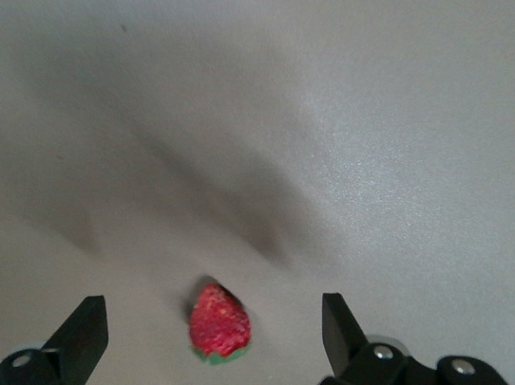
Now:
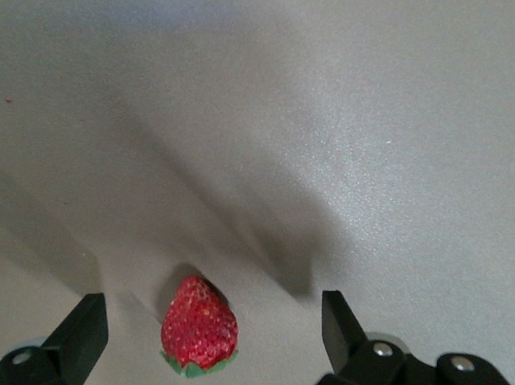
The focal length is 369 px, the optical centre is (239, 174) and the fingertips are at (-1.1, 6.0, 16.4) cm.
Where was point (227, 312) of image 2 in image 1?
[241, 312]
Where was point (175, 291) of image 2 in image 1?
[197, 296]
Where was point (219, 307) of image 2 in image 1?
[234, 308]
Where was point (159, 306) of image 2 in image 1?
[184, 308]
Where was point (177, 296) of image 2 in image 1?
[199, 300]
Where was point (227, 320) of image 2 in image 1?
[240, 318]
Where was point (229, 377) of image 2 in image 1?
[246, 365]
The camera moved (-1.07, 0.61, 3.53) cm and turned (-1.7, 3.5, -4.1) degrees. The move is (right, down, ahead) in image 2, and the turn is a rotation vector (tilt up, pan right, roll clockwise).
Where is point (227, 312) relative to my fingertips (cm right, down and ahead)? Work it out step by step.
Same point in image 1: (241, 312)
Lens distortion: small
Corrected for the turn = (241, 312) rotated by (1.7, -3.5, 4.1) degrees = (209, 299)
Parallax in x = 209 - 227 = -18 px
Pixels from centre = 209 - 239 = -30 px
Depth = (focal length * move right - pixels from centre * move ahead) / parallax = (369 * (-1.07) - (-30) * 3.53) / (-18) = (-394.83 - (-105.9)) / (-18) = -288.93 / (-18) = 16.1 cm
Right of the camera = (x - centre x) * depth / focal length = (227 - 239) * 16.1 / 369 = -0.5 cm
Down from the camera = (y - centre y) * depth / focal length = (312 - 174) * 16.1 / 369 = 6.0 cm
Offset = (right, down, depth) - fingertips = (-0.5, 6.0, 16.1) - (-1.1, 6.0, 16.4) = (0.6, 0.0, -0.3) cm
If I closed now, would that point be between the fingertips? yes
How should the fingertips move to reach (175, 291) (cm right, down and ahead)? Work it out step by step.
Same point in image 1: (197, 296)
Lens distortion: small
Corrected for the turn = (197, 296) rotated by (1.7, -3.5, 4.1) degrees = (166, 281)
Parallax in y = 281 - 291 = -10 px
Pixels from centre = 281 - 174 = 107 px
Depth = (focal length * move down - pixels from centre * move ahead) / parallax = (369 * 0.61 - 107 * 3.53) / (-10) = (225.09 - 377.71) / (-10) = -152.62 / (-10) = 15.3 cm
Right of the camera = (x - centre x) * depth / focal length = (175 - 239) * 15.3 / 369 = -2.7 cm
Down from the camera = (y - centre y) * depth / focal length = (291 - 174) * 15.3 / 369 = 4.9 cm
Offset = (right, down, depth) - fingertips = (-2.7, 4.9, 15.3) - (-1.1, 6.0, 16.4) = (-1.6, -1.1, -1.1) cm
If I closed now, would that point be between the fingertips? maybe
